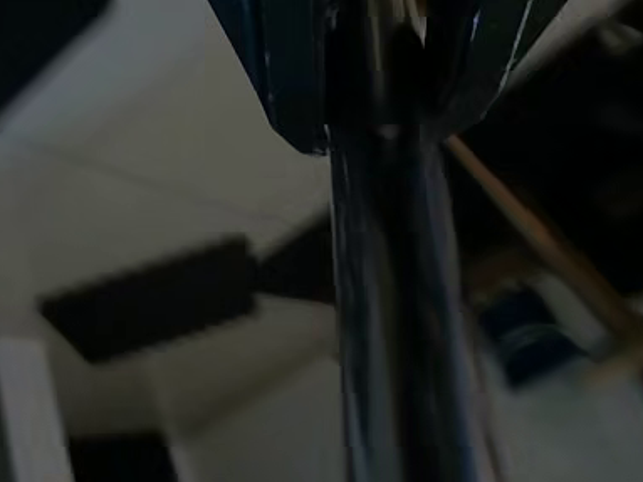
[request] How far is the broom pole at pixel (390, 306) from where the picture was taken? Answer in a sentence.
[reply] The distance from the camera to the broom pole at pixel (390, 306) comes out to 3.2 inches.
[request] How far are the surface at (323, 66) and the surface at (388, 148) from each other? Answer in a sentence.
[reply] The distance from the surface at (323, 66) to the surface at (388, 148) is 0.5 inches.
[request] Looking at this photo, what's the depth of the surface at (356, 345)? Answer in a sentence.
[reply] The surface at (356, 345) has a depth from the camera of 3.2 inches.
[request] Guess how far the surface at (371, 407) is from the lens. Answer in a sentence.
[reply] The camera is separated from the surface at (371, 407) by 3.1 inches.
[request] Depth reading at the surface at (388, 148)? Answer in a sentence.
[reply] In camera coordinates, the surface at (388, 148) has a depth of 3.4 inches.
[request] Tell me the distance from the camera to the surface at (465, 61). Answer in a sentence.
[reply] In camera coordinates, the surface at (465, 61) has a depth of 3.3 inches.
